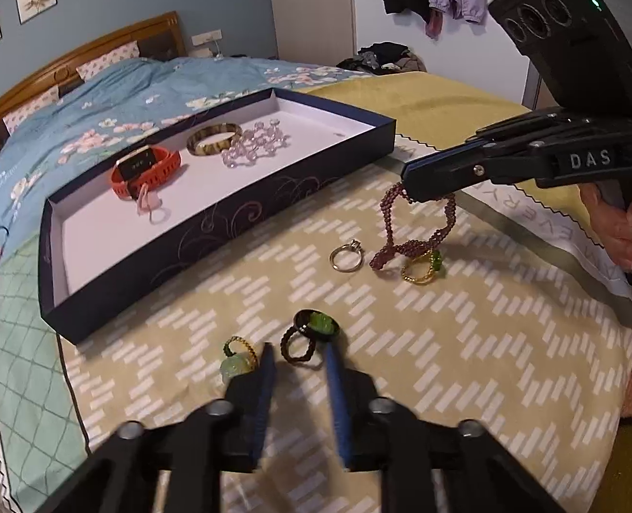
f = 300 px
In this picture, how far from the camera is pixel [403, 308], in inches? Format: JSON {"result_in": 5.8}
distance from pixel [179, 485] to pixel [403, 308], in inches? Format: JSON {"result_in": 5.0}
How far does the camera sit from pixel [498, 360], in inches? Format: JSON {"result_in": 4.8}
